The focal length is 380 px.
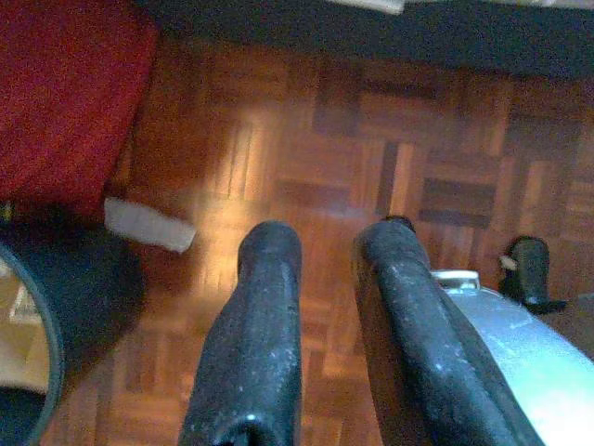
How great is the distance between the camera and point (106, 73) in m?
0.525

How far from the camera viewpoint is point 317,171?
636 mm

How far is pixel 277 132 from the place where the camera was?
24.64 inches

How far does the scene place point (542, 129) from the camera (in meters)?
0.621

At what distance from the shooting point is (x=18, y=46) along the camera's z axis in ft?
1.297

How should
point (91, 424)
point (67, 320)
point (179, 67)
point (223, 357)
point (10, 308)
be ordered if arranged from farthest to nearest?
point (91, 424)
point (179, 67)
point (10, 308)
point (67, 320)
point (223, 357)

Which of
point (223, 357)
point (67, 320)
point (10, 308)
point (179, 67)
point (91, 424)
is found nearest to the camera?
point (223, 357)

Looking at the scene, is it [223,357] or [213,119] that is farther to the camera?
[213,119]

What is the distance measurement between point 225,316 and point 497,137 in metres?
0.677

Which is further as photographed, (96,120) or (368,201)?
(368,201)

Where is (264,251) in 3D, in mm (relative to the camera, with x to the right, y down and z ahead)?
(-7, 6, 82)

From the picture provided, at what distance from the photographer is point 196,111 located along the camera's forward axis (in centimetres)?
62.0

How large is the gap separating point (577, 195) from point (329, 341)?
491mm

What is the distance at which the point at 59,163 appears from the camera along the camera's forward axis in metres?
0.505

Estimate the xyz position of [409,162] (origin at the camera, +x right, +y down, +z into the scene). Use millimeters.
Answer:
(188, -103, 631)

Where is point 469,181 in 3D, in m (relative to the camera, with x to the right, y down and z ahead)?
(0.289, -0.071, 0.633)

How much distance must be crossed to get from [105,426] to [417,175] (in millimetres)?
726

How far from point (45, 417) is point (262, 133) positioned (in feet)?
1.533

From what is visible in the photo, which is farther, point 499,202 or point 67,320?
point 499,202

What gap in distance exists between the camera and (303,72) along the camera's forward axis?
0.613 m

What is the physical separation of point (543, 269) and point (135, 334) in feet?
2.313

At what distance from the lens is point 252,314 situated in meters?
0.062
